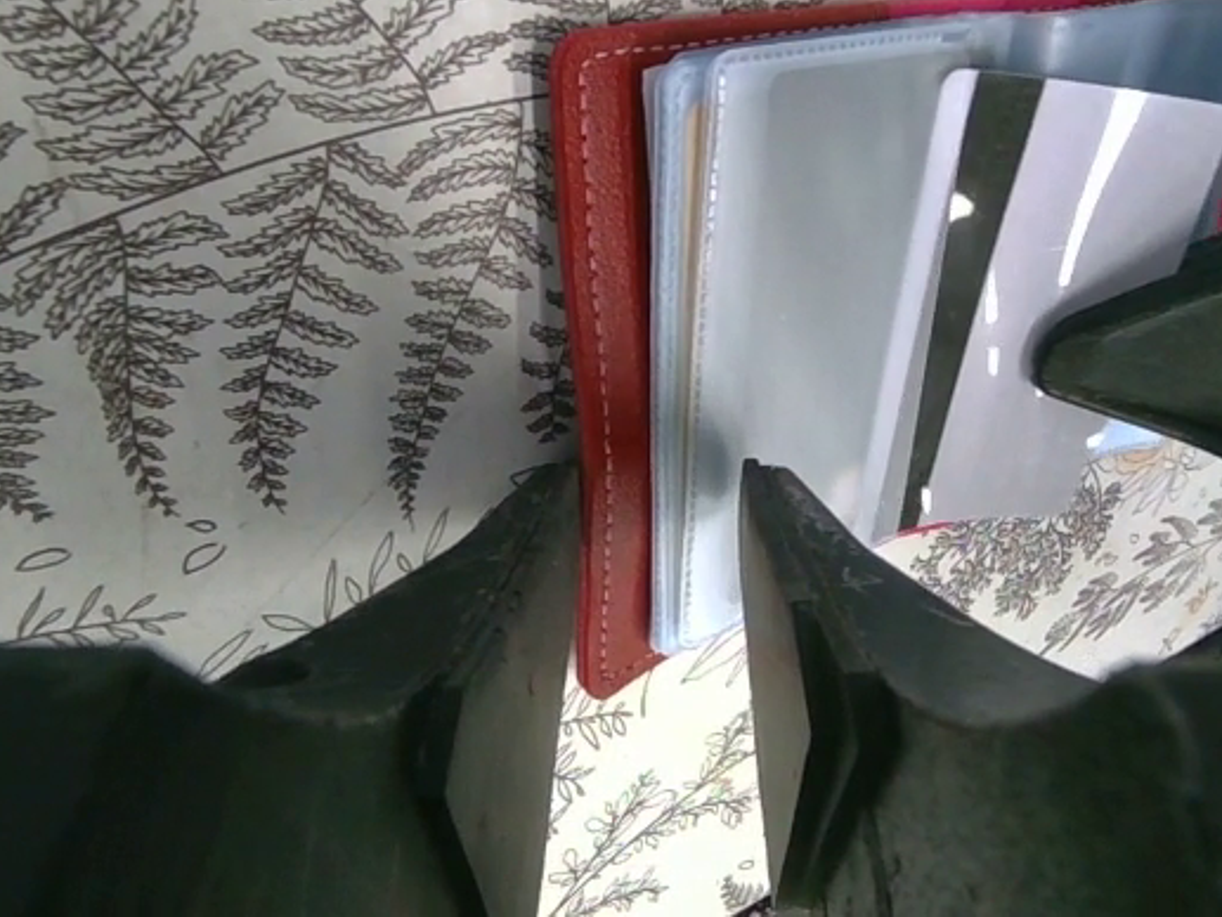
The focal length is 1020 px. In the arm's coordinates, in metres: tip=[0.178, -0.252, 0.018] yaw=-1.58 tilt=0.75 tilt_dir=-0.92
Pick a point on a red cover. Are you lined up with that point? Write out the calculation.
Red cover: pixel (601, 64)
Spot straight below the gripper: (654, 481)
Error right in the picture ≈ -0.006 m
Error up in the picture ≈ 0.061 m
Picture right, in the arm's axes = (cos(yaw), sin(yaw)) = (cos(-1.58), sin(-1.58)) = (-0.009, -1.000)
Picture up, in the arm's axes = (-sin(yaw), cos(yaw)) = (1.000, -0.009)
Move = error right × picture right + error up × picture up = -0.006 × (-0.009, -1.000) + 0.061 × (1.000, -0.009) = (0.061, 0.005) m
Target = tip + move = (0.178, -0.252) + (0.061, 0.005) = (0.239, -0.247) m
Distance to move = √(0.061² + 0.005²) = 0.061 m
Lined up (within 0.02 m)? 0.061 ≥ 0.02, so no
